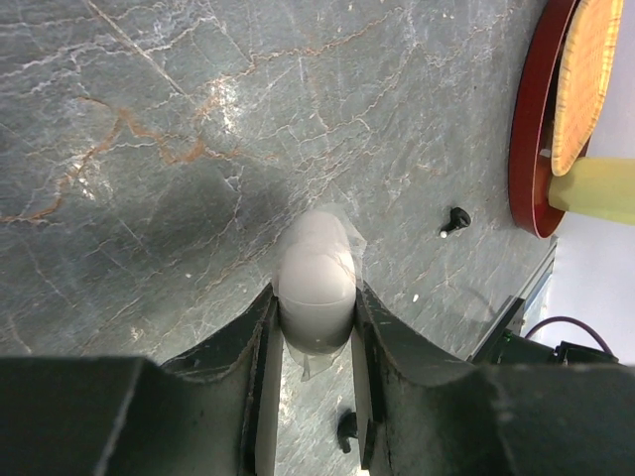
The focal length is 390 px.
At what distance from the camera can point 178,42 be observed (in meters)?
0.122

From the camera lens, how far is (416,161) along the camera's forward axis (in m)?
0.252

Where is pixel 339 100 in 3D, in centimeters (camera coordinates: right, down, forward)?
(0.8, -6.6, 18.5)

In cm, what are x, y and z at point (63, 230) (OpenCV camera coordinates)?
(-7.4, -0.3, 11.0)

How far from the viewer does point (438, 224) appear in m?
0.300

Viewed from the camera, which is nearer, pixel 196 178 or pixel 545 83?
pixel 196 178

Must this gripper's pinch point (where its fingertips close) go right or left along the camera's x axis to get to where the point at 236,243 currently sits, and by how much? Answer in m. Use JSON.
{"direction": "left", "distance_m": 0.033}

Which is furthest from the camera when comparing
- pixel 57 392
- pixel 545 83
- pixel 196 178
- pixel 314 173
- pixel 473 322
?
pixel 473 322

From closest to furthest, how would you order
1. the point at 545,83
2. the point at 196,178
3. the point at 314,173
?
the point at 196,178 < the point at 314,173 < the point at 545,83

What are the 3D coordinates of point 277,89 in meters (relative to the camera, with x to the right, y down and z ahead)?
(-0.018, -0.060, 0.156)

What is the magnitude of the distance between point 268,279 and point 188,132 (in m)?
0.073

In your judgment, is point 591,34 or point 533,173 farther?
point 591,34

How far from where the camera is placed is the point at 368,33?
19.0 cm

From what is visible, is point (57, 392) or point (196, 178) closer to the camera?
point (57, 392)

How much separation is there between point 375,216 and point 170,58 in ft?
0.465

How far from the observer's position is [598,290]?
69.2 centimetres

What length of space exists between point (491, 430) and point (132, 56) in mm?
128

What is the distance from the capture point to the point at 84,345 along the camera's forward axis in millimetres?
122

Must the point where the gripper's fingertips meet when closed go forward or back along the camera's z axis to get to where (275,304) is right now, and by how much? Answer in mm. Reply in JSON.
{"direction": "back", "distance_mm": 31}

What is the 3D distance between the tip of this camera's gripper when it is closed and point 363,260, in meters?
0.087

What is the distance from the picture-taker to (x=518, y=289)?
559 mm

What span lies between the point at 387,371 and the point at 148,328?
3.87 inches

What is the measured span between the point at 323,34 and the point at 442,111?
12.6 centimetres

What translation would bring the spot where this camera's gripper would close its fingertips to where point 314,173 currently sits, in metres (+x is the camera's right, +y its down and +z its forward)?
(-0.003, -0.050, 0.034)

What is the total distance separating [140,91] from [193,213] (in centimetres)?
4.3

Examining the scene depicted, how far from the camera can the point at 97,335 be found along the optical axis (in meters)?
0.124

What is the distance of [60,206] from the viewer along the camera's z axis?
0.108 m
